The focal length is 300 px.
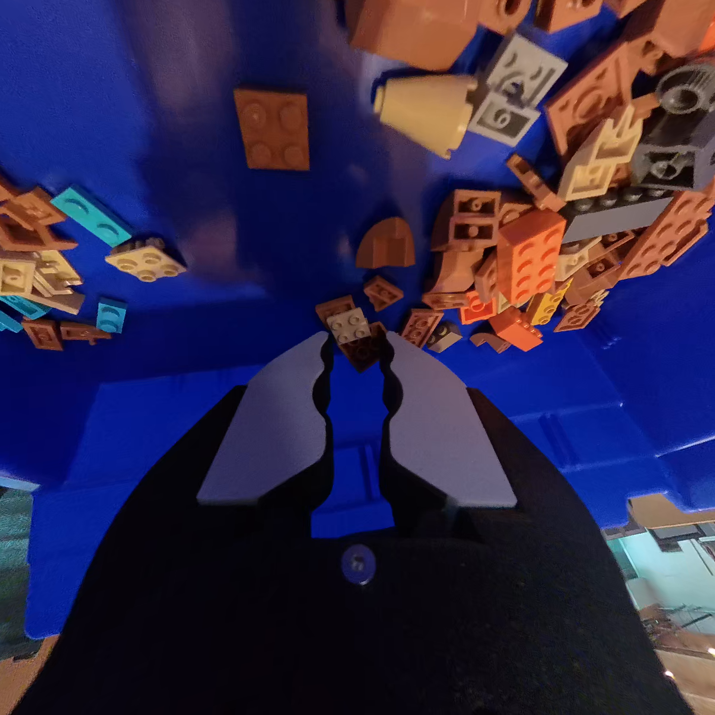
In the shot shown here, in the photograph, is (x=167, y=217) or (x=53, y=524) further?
(x=53, y=524)

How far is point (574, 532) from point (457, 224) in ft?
0.290

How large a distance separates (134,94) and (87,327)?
0.299 ft

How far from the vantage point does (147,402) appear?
15.2cm

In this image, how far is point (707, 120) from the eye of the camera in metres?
0.071

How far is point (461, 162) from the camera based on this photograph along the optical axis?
0.090m

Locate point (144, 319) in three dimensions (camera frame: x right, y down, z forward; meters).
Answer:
(-0.087, -0.016, 0.123)

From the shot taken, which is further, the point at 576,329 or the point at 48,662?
the point at 576,329

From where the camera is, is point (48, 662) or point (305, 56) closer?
point (48, 662)

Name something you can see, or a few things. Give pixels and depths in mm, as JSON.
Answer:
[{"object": "dark brown plate", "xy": [361, 353], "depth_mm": 149}, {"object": "blue bin", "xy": [154, 406], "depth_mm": 151}]

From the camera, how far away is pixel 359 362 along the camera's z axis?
15.2cm

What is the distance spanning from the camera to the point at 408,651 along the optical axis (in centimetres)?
4.1

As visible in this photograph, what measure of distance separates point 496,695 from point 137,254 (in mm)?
125

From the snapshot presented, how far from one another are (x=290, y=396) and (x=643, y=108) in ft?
0.395

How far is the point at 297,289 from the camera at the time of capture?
0.399ft

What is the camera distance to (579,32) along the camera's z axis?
0.069 metres

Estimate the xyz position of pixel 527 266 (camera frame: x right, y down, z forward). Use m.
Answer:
(0.056, -0.030, 0.098)

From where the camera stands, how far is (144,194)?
0.083m
